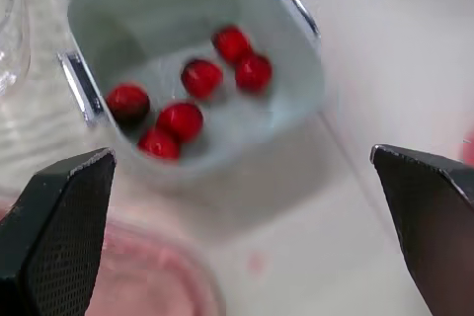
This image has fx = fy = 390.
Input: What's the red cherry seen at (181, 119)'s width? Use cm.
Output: About 2.8 cm across.
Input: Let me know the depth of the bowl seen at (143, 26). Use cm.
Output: It's 29.7 cm away.
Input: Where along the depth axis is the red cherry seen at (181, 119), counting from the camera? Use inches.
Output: The red cherry seen at (181, 119) sits about 10.2 in away.
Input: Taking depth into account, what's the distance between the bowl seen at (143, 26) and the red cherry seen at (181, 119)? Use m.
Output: Around 0.088 m.
